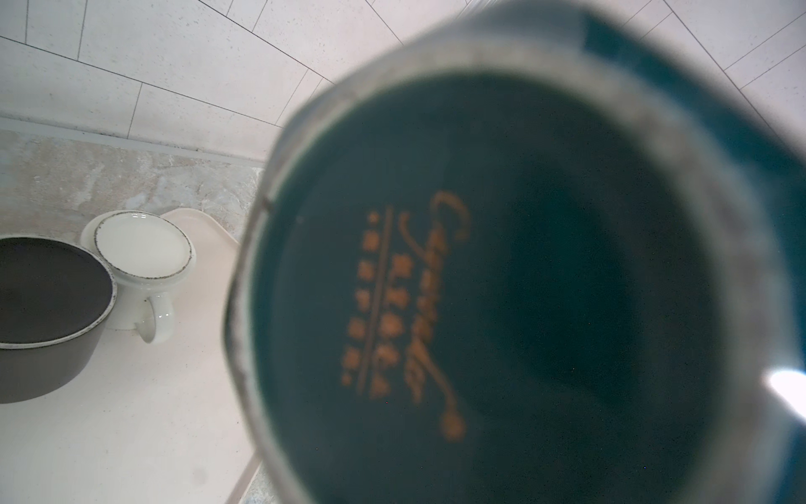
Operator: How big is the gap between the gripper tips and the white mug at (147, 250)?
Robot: 11.1 inches
